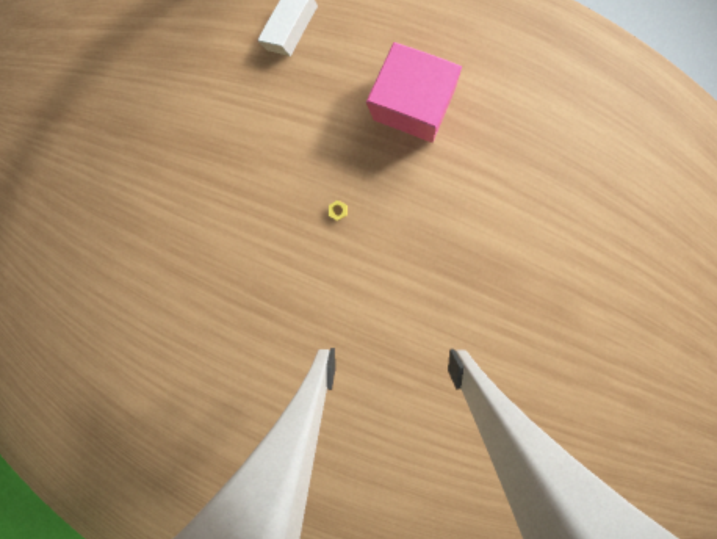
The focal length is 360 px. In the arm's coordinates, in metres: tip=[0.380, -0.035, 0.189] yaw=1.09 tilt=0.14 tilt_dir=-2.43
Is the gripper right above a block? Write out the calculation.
Block: pixel (288, 22)
Where the gripper would land: (405, 283)
Offset right in the image ≈ -0.090 m
Offset up in the image ≈ 0.205 m
Image right, in the arm's axes = (cos(yaw), sin(yaw)) = (cos(1.09), sin(1.09)) = (0.462, 0.887)
Image up, in the arm's axes = (-sin(yaw), cos(yaw)) = (-0.887, 0.462)
Move = offset right × image right + offset up × image up = -0.090 × (0.462, 0.887) + 0.205 × (-0.887, 0.462) = (-0.223, 0.015) m
New position = tip + move = (0.380, -0.035) + (-0.223, 0.015) = (0.157, -0.020) m
Length of the move = √((-0.223)² + 0.015²) = 0.224 m
Lined up (within 0.02 m)? 0.224 ≥ 0.02, so no
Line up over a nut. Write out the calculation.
Nut: pixel (334, 206)
Where the gripper would land: (405, 283)
Offset right in the image ≈ -0.053 m
Offset up in the image ≈ 0.057 m
Image right, in the arm's axes = (cos(yaw), sin(yaw)) = (cos(1.09), sin(1.09)) = (0.462, 0.887)
Image up, in the arm's axes = (-sin(yaw), cos(yaw)) = (-0.887, 0.462)
Move = offset right × image right + offset up × image up = -0.053 × (0.462, 0.887) + 0.057 × (-0.887, 0.462) = (-0.075, -0.021) m
New position = tip + move = (0.380, -0.035) + (-0.075, -0.021) = (0.305, -0.056) m
Length of the move = √((-0.075)² + (-0.021)²) = 0.078 m
Already lined up (within 0.02 m)? 0.078 ≥ 0.02, so no
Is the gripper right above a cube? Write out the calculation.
Cube: pixel (414, 91)
Where the gripper would land: (405, 283)
Offset right in the image ≈ 0.005 m
Offset up in the image ≈ 0.129 m
Image right, in the arm's axes = (cos(yaw), sin(yaw)) = (cos(1.09), sin(1.09)) = (0.462, 0.887)
Image up, in the arm's axes = (-sin(yaw), cos(yaw)) = (-0.887, 0.462)
Move = offset right × image right + offset up × image up = 0.005 × (0.462, 0.887) + 0.129 × (-0.887, 0.462) = (-0.112, 0.064) m
New position = tip + move = (0.380, -0.035) + (-0.112, 0.064) = (0.268, 0.029) m
Length of the move = √((-0.112)² + 0.064²) = 0.129 m
Lined up (within 0.02 m)? 0.129 ≥ 0.02, so no
